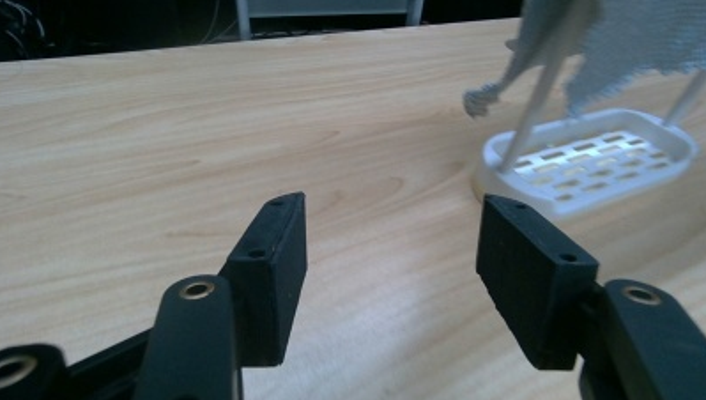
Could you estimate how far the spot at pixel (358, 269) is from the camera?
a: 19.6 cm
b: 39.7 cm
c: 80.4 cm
a
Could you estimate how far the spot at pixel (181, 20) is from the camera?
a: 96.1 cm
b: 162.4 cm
b
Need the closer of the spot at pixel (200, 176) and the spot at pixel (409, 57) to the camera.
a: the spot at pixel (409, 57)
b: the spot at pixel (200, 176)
b
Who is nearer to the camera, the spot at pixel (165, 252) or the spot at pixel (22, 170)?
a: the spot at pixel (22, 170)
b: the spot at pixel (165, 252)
b
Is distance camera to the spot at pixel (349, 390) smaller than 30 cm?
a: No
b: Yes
b
